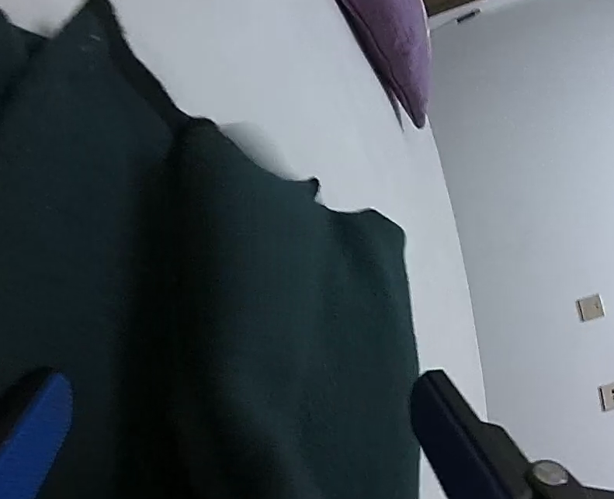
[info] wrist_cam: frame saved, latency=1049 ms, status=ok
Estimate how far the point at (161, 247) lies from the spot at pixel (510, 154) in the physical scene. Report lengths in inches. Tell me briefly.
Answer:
Roughly 80.5in.
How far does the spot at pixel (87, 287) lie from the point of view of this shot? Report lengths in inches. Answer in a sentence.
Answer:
The depth is 5.0in.
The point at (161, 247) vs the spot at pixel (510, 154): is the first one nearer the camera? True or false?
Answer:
True.
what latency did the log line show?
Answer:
1049 ms
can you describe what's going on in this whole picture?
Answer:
a large dark green piece of fabric is spread over a white surface, with some soft folds in it. a purple cushion sits near the top, and a pale wall with small square plates runs down the right side. parts of the gripper poke in at the bottom corners.
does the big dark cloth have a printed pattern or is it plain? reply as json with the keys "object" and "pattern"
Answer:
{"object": "dark cloth", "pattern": "plain"}
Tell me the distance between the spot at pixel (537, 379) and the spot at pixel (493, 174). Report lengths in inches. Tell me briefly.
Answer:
Roughly 35.0in.
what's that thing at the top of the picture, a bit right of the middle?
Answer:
it looks like a purple cushion or pillow.
